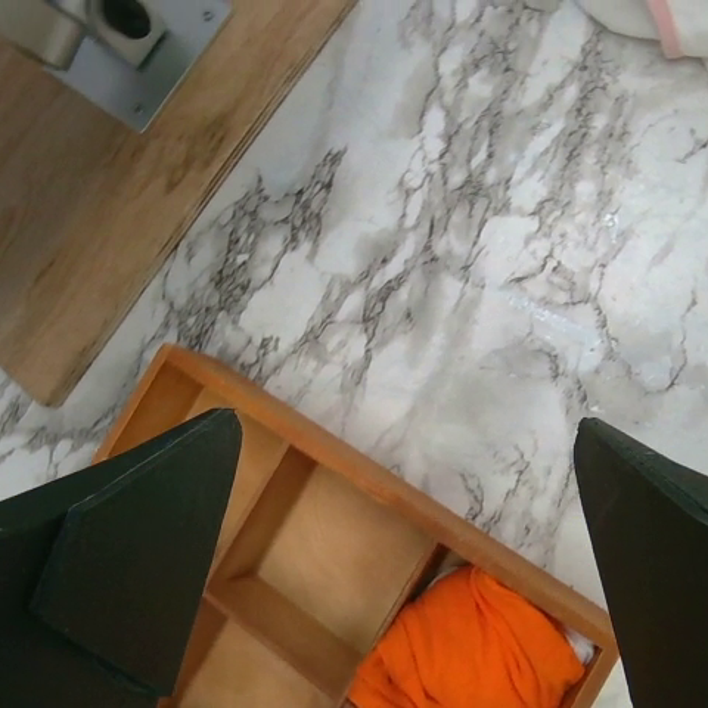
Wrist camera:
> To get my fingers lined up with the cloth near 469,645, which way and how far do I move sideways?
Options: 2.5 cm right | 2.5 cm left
2.5 cm right
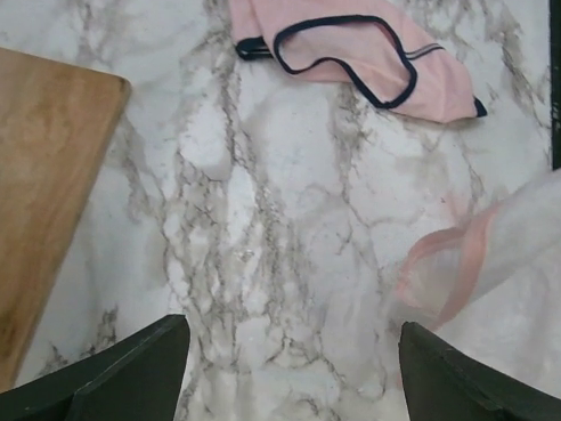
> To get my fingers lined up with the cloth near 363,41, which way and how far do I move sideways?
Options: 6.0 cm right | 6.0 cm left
6.0 cm right
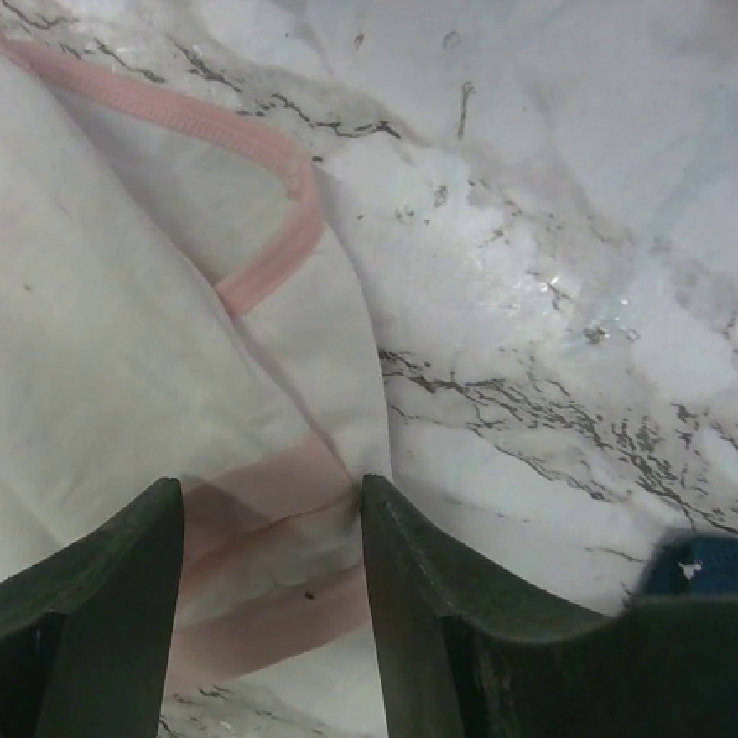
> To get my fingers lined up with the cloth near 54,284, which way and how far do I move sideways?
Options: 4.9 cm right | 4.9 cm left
4.9 cm left
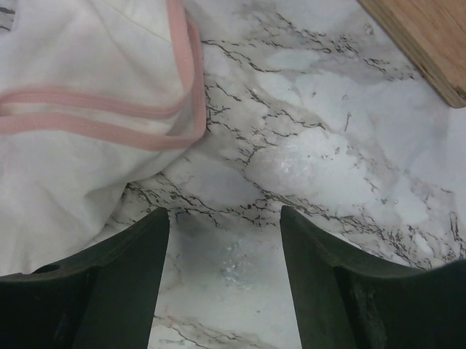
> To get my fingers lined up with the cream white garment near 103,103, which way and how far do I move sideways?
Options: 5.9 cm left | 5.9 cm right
5.9 cm left
